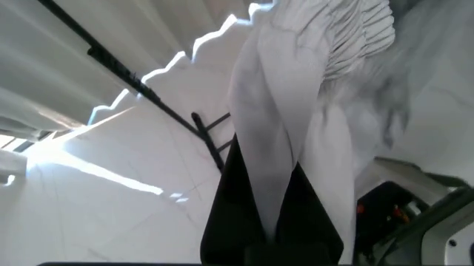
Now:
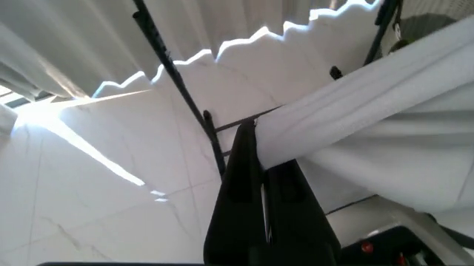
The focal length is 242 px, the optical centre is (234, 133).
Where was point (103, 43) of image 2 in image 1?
[82, 73]
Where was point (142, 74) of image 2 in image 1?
[127, 92]
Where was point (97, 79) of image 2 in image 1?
[88, 107]
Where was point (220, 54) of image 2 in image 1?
[195, 53]
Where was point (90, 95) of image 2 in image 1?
[86, 123]
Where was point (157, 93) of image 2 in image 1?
[145, 106]
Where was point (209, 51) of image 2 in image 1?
[184, 53]
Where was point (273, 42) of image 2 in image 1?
[243, 28]
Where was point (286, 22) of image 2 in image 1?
[251, 4]
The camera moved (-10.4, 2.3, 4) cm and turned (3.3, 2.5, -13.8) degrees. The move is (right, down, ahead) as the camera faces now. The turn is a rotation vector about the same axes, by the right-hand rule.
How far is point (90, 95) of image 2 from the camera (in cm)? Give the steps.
Same point in image 1: (86, 123)
Lens distortion: small
Corrected for the turn = (86, 123) rotated by (-3.3, -2.5, 13.8) degrees = (77, 100)
Disparity in x = 77 − 90 = -13 px
Pixels from centre = 77 − 234 = -157 px
Depth = (focal length × move right − pixels from centre × move ahead) ÷ disparity = (242 × (-10.4) − (-157) × 4) ÷ (-13) = (-2516.8 − (-628)) ÷ (-13) = -1888.8 ÷ (-13) = 145.3 cm
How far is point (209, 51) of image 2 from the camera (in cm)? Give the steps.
Same point in image 1: (184, 53)
Lens distortion: small
Corrected for the turn = (184, 53) rotated by (-3.3, -2.5, 13.8) degrees = (193, 57)
Disparity in x = 193 − 209 = -16 px
Pixels from centre = 193 − 234 = -41 px
Depth = (focal length × move right − pixels from centre × move ahead) ÷ disparity = (242 × (-10.4) − (-41) × 4) ÷ (-16) = (-2516.8 − (-164)) ÷ (-16) = -2352.8 ÷ (-16) = 147.1 cm
